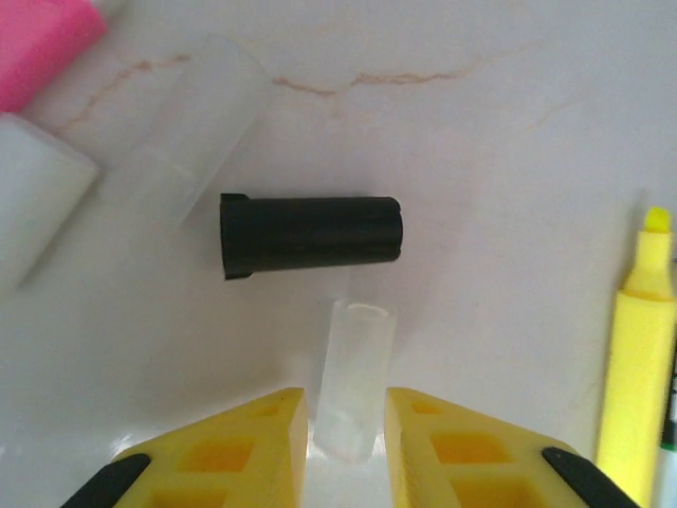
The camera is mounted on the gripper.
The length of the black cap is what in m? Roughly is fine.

Approx. 0.04 m

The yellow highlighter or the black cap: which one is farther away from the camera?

The yellow highlighter

